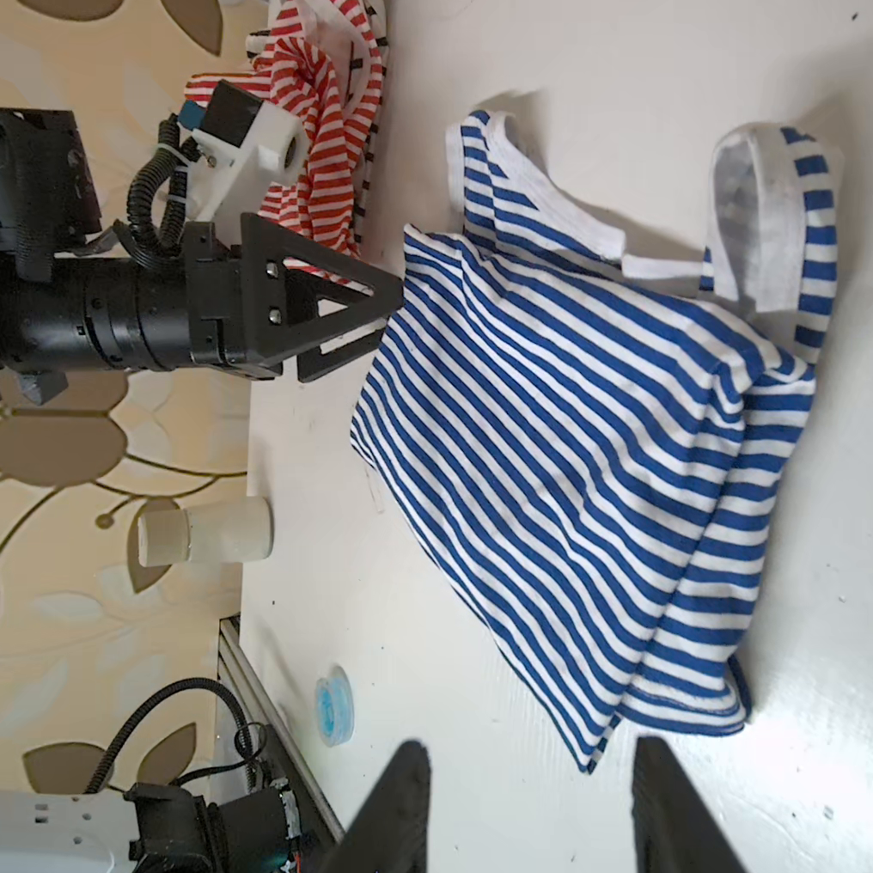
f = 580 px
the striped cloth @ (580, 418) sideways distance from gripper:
2.6 cm right
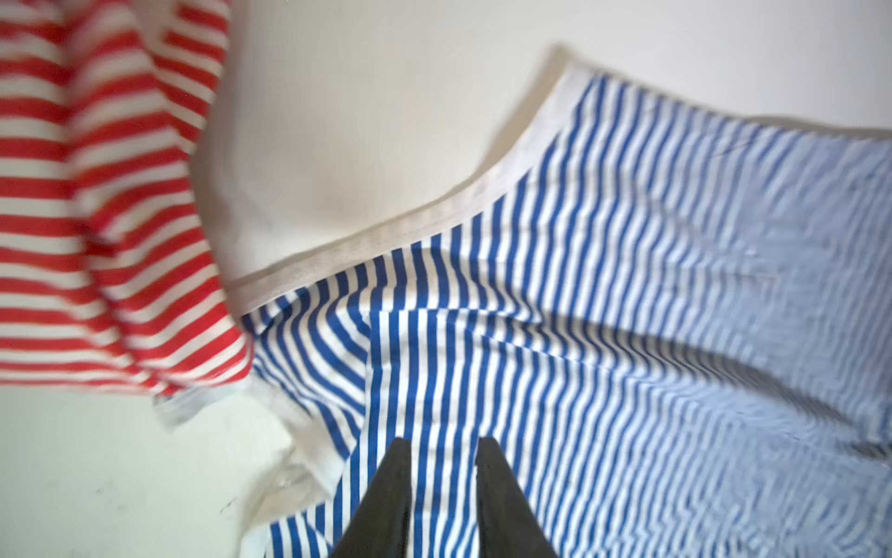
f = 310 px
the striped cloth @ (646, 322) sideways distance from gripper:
11.5 cm right
